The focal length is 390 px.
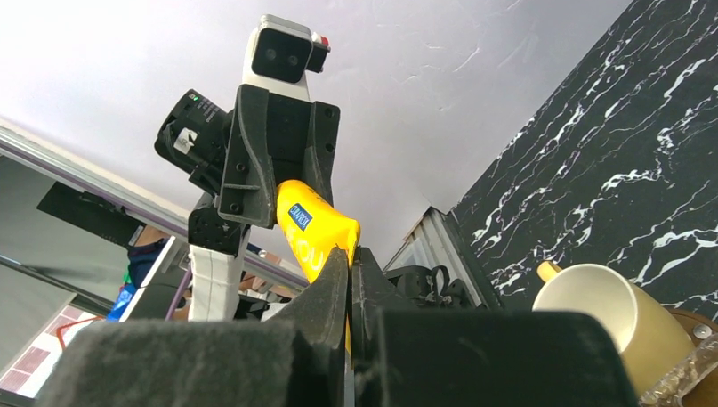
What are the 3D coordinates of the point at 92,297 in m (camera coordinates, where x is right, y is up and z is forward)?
(-1.934, -0.680, 2.767)

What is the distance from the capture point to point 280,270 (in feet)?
2.788

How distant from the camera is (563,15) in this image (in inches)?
25.80

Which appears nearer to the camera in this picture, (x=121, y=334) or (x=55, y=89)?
(x=121, y=334)

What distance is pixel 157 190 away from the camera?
0.762 meters

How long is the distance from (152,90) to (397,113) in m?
0.438

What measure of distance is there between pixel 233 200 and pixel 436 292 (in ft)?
1.027

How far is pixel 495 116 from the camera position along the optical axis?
2.400 feet

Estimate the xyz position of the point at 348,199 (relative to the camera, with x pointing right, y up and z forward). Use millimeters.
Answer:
(-22, 7, 799)

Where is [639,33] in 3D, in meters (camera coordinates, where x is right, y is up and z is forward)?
(0.407, 0.246, 0.555)

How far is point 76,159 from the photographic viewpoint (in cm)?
71.4

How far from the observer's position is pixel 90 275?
284.8 cm

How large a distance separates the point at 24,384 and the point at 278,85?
3012 mm

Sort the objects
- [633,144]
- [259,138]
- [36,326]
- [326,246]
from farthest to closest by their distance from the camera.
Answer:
[36,326]
[633,144]
[259,138]
[326,246]

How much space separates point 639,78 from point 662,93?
0.175ft

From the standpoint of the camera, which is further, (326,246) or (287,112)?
(287,112)

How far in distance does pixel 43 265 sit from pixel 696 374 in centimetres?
354.2

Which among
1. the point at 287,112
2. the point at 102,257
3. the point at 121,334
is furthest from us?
the point at 102,257

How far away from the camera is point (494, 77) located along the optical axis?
698 mm

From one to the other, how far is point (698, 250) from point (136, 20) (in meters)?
0.801

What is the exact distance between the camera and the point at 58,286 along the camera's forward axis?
2708mm

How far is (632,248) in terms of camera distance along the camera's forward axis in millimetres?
405

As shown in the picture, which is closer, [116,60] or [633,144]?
[633,144]
